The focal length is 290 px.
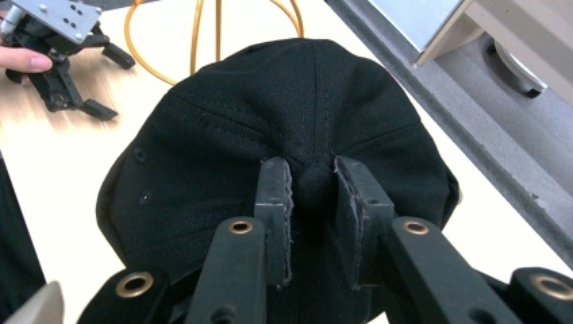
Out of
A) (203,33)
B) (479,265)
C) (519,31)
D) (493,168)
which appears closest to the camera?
(479,265)

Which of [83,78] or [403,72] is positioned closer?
[83,78]

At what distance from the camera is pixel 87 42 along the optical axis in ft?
1.247

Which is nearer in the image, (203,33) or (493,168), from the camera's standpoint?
(203,33)

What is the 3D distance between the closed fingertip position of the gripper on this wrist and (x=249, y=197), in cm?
2.5

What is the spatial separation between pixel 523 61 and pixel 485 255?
45.13 inches

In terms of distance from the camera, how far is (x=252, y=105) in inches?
4.59

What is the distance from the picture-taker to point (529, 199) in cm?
129.2

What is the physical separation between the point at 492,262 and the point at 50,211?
0.585 m

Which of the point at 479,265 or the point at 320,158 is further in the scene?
the point at 479,265

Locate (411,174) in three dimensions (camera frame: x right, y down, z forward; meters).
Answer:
(0.057, 0.006, 0.132)

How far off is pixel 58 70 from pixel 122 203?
0.301 meters

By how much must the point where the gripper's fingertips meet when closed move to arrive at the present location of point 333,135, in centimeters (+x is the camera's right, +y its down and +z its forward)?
(1.0, -1.7, 0.5)

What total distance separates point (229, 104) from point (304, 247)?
63 millimetres

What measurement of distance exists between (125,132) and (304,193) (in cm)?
37.6

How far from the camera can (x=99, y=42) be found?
1.311ft

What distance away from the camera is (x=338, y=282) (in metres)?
0.112

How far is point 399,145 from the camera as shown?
0.130 metres

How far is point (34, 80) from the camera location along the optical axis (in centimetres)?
33.8

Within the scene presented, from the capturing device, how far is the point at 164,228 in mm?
123

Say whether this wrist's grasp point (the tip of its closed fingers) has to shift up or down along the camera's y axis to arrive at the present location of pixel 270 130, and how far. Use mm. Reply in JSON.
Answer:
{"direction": "up", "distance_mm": 19}

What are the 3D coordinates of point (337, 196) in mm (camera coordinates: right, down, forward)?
(18, 12, 105)

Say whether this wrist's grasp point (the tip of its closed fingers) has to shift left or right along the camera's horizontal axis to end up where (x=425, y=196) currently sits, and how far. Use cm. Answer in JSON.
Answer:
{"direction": "right", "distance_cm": 5.2}

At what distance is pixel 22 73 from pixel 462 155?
666 mm

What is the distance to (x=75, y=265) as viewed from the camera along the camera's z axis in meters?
0.317

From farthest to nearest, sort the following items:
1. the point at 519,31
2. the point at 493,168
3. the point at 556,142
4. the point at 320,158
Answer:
1. the point at 556,142
2. the point at 493,168
3. the point at 519,31
4. the point at 320,158

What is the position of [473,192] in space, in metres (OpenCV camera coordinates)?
(0.305, 0.050, 0.474)
